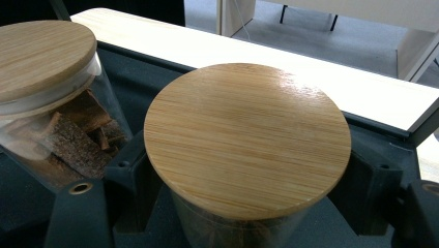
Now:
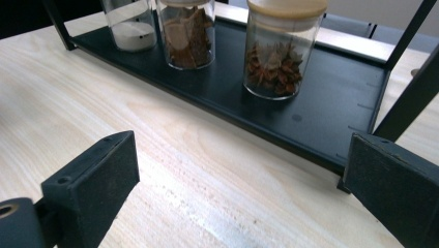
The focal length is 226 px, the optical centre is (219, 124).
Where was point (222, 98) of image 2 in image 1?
out of view
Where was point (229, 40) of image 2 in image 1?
hidden
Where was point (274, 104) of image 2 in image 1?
out of view
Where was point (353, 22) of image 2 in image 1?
[315, 11]
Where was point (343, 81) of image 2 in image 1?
hidden
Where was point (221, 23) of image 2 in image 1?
[153, 67]
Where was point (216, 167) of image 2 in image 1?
out of view
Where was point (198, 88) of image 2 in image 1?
out of view
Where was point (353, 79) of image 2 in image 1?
hidden
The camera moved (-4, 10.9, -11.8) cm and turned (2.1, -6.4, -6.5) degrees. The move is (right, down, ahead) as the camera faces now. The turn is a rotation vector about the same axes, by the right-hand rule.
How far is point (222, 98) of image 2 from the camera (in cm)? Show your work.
Same point in image 1: out of view, so can't triangulate
Depth by eye ≈ 23.3 cm
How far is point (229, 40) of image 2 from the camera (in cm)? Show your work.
Same point in image 1: hidden, so can't triangulate
Depth by eye ≈ 33.0 cm
